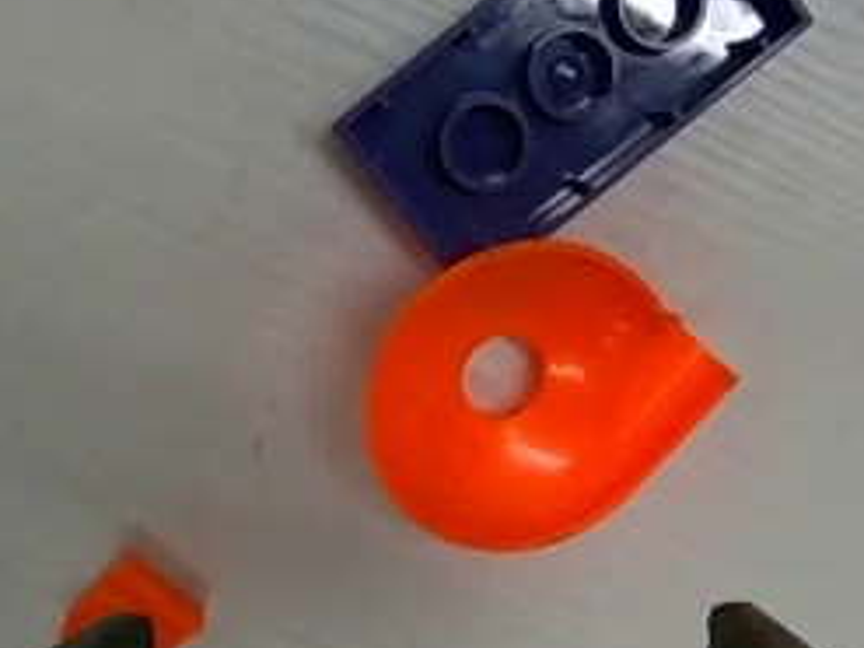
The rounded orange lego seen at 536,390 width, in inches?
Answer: 1.9 inches
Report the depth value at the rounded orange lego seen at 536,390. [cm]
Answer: 20.1 centimetres
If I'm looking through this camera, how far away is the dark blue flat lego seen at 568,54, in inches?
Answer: 7.7 inches
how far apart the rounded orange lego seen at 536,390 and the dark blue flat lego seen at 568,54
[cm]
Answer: 4.8 centimetres
